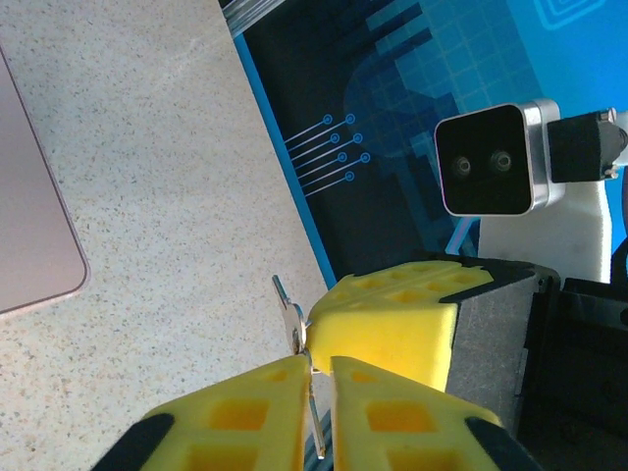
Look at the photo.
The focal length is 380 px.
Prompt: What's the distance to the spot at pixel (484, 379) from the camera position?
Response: Approximately 10.9 cm.

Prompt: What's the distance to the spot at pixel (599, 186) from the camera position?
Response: Approximately 13.6 cm.

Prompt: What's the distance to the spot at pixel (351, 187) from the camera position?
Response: Approximately 68.6 cm.

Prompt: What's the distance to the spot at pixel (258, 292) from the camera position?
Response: Approximately 50.1 cm.

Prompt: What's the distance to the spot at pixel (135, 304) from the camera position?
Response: Approximately 34.6 cm.

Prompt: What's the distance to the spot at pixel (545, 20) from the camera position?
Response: Approximately 52.9 cm.

